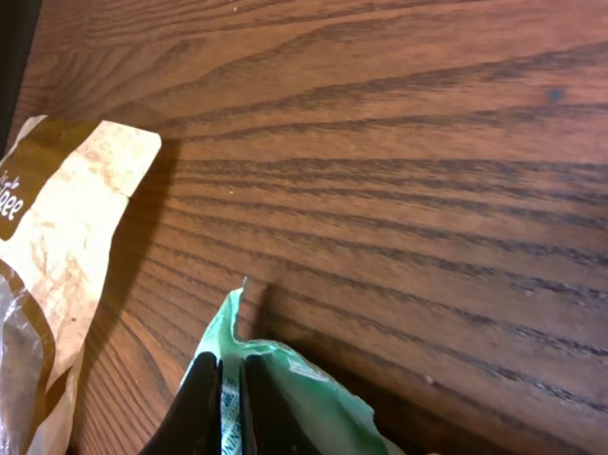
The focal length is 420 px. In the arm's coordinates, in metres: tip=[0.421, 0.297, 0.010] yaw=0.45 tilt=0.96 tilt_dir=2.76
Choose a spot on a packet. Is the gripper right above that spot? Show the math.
Packet: pixel (60, 184)
Spot straight below the gripper: (297, 368)
Error right in the picture ~ -0.096 m
Error up in the picture ~ 0.065 m
Picture right, in the arm's axes = (cos(yaw), sin(yaw)) = (cos(0.45), sin(0.45)) = (0.900, 0.435)
Picture up, in the arm's axes = (-sin(yaw), cos(yaw)) = (-0.435, 0.900)
Move = error right * picture right + error up * picture up = -0.096 * (0.900, 0.435) + 0.065 * (-0.435, 0.900) = (-0.115, 0.017) m
Goal = tip + move = (0.421, 0.297) + (-0.115, 0.017) = (0.306, 0.314) m
Distance to move = sqrt((-0.115)**2 + 0.017**2) = 0.116 m
Lined up (within 0.02 m)? 0.116 >= 0.02, so no
